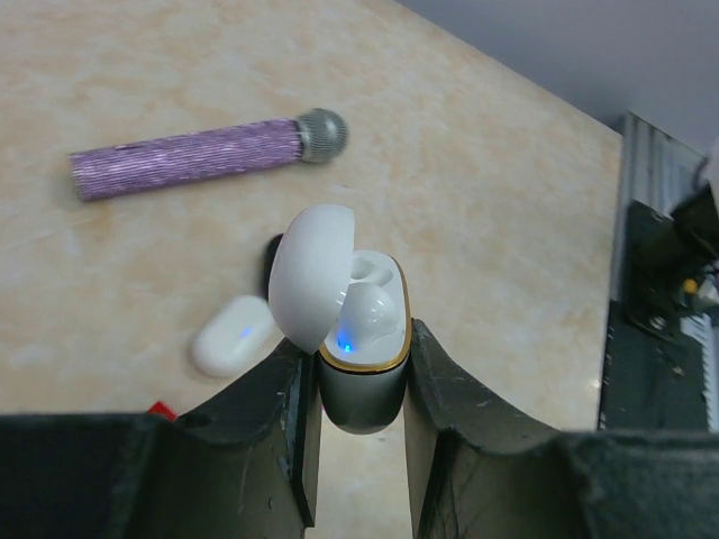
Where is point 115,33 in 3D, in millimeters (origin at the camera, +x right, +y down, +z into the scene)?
(-247, -239, 487)

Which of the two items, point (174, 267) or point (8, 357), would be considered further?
point (174, 267)

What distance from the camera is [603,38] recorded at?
689 mm

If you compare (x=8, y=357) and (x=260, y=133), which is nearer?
(x=8, y=357)

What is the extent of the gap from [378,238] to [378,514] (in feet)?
0.77

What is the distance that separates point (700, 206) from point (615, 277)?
0.372ft

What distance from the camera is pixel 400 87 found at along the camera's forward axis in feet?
1.95

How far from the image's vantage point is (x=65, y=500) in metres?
0.03

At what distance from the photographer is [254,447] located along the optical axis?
2.64 inches

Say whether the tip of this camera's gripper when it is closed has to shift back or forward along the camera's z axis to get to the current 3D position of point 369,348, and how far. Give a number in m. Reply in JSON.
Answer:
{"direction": "back", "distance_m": 0.038}

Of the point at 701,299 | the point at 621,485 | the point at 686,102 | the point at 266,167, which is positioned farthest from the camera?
the point at 686,102

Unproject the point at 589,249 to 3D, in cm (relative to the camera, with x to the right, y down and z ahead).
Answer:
(26.2, -2.2, 55.1)

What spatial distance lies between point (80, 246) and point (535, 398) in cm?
38.9

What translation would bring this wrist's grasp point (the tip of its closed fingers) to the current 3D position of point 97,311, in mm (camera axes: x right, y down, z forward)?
(-185, 10, 191)

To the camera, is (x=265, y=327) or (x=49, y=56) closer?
(x=265, y=327)

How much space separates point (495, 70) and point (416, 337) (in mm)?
662

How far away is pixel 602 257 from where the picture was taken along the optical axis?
0.55 m

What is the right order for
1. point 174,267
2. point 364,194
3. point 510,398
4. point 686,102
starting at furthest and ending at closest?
point 686,102
point 364,194
point 510,398
point 174,267

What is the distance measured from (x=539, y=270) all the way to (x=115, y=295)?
39.8 cm

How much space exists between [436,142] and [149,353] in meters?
0.38

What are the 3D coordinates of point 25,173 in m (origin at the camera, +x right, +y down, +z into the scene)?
(-0.261, -0.075, 0.377)

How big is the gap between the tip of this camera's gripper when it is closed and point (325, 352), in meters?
0.04

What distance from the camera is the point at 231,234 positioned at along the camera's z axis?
1.342ft

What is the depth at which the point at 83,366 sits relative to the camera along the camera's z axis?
0.32 m

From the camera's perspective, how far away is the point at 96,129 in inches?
16.50

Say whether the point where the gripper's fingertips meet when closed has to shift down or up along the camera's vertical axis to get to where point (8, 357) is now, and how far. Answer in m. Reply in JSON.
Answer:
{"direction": "down", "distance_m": 0.037}

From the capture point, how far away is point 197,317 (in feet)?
1.19
